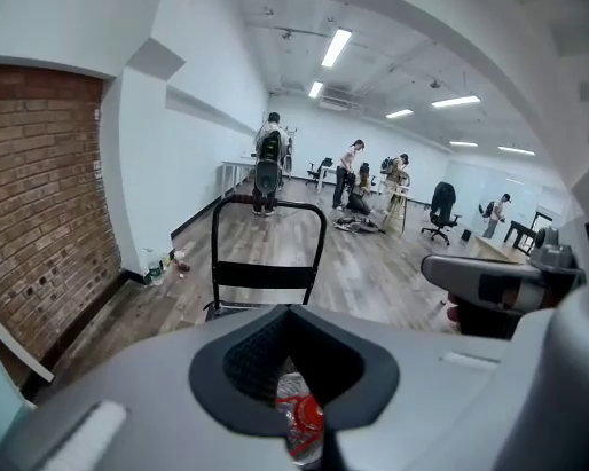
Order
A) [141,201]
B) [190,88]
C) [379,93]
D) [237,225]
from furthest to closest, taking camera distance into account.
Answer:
[379,93]
[237,225]
[190,88]
[141,201]

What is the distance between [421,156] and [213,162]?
21.659 ft

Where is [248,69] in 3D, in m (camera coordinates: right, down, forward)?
(-0.868, -3.217, 2.411)

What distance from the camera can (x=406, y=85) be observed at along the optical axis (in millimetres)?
3143

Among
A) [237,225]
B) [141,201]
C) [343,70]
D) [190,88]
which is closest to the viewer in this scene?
[141,201]

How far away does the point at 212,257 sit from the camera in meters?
0.72

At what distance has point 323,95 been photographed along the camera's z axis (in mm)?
4485

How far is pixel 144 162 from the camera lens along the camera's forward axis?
843mm

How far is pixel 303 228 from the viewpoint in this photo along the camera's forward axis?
2.48 m

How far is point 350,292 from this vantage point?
145.9cm

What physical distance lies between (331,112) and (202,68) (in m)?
4.80

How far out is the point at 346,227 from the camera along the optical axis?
8.669 ft

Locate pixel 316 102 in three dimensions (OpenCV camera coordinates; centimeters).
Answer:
(78.5, -432.6, 469.7)

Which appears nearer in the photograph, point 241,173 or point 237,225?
point 237,225

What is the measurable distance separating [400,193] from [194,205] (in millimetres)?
3569

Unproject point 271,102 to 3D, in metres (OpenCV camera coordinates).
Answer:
(-0.745, -4.437, 4.770)

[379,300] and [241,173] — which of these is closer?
[379,300]

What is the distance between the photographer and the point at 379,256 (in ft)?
6.95

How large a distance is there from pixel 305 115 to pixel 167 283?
5898 millimetres

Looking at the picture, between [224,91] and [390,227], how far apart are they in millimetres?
3683

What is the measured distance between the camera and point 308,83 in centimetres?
400.9

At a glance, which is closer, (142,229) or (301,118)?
(142,229)

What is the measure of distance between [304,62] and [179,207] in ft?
13.87
